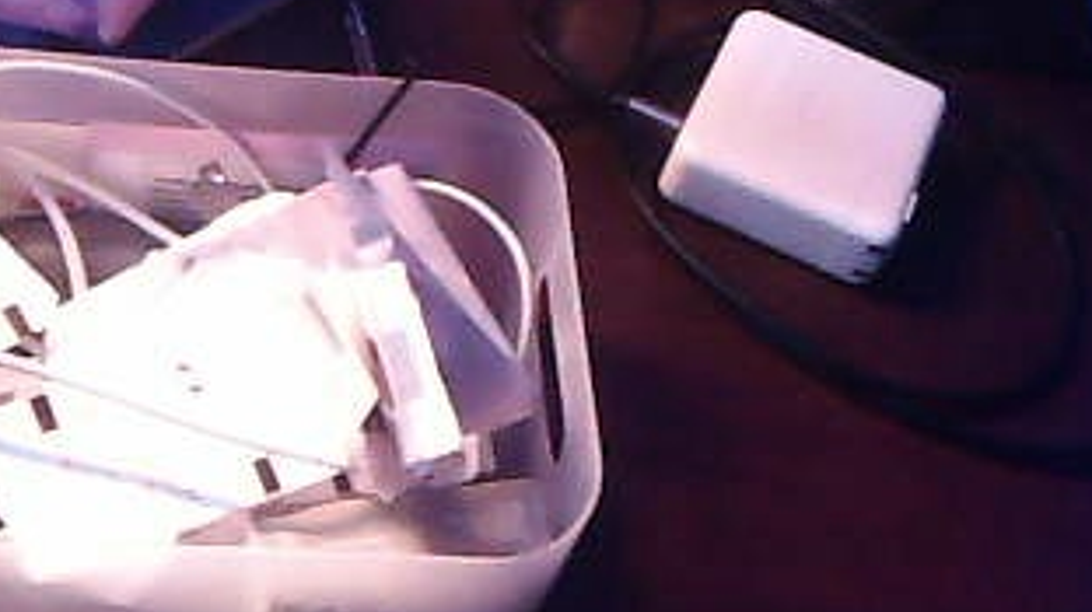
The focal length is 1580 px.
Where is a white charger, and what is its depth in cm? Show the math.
Position in the image: (803, 148)
Opposite edges: (698, 96), (915, 194)
Size in pixels = √((915 − 698)² + (194 − 96)²) = 238 px
Physical size ≈ 7.9 cm
Distance from the camera = focal length × physical size ÷ size in pixels = 1580 × 7.9 ÷ 238 = 52.4 cm
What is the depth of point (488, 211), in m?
0.457
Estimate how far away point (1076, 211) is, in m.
0.572
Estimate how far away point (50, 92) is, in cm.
43.3
